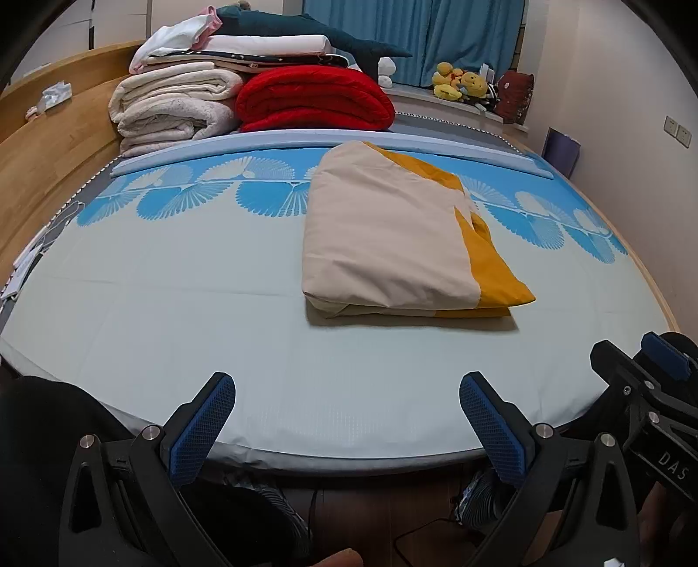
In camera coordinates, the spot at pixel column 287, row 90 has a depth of 67.2 cm.
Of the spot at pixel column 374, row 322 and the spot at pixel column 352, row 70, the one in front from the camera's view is the spot at pixel column 374, row 322.
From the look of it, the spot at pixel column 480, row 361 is 28.7 cm from the camera.
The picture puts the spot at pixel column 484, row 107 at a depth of 114.7 cm.
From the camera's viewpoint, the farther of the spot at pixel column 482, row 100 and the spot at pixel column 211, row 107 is the spot at pixel column 482, row 100.
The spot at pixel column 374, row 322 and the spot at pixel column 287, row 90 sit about 82.4 cm from each other.
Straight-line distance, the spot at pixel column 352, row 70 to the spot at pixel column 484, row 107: 94.9 cm.
